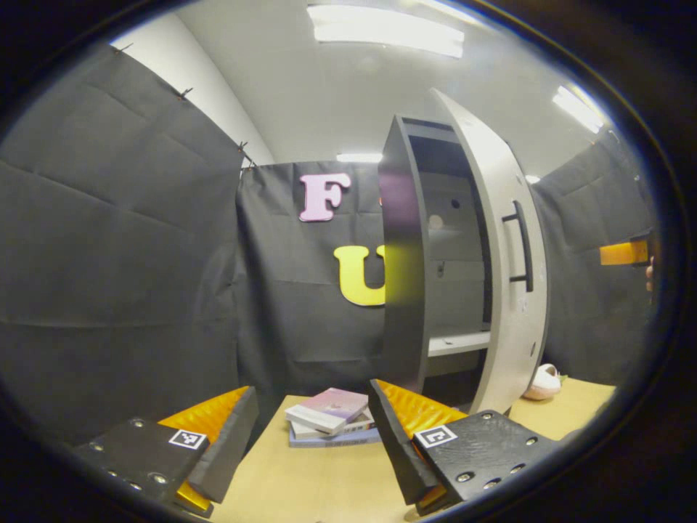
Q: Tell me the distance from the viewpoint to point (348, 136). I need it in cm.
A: 243.6
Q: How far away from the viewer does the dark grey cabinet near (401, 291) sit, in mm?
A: 577
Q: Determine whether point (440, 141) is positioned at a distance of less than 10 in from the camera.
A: no
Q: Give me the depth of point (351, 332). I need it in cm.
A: 97.6
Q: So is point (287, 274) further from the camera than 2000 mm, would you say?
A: no
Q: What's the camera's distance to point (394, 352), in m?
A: 0.584
